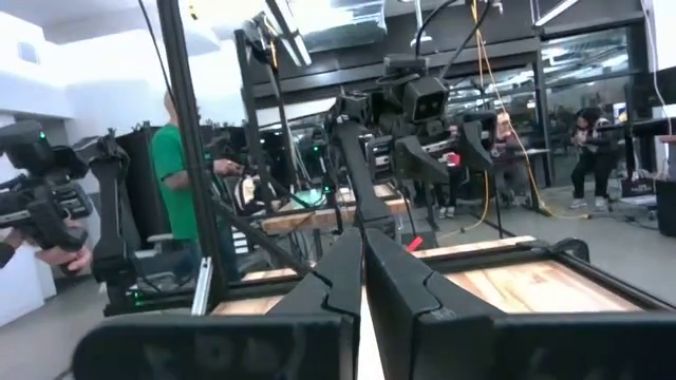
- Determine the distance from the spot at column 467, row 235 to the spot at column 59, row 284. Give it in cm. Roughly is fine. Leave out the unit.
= 488
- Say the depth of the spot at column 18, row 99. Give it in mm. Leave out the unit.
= 3623
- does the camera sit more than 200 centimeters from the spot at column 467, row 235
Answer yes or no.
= yes
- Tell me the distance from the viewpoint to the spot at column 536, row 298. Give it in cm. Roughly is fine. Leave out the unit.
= 58
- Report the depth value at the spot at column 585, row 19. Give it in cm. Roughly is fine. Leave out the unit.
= 459
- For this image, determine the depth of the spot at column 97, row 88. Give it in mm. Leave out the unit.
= 3904
